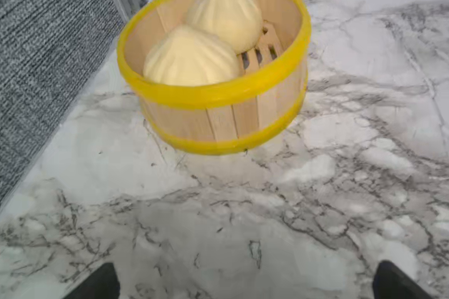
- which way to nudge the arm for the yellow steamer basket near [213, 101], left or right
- Confirmed: left.
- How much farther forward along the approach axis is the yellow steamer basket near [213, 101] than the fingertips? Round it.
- 0.10 meters ahead.
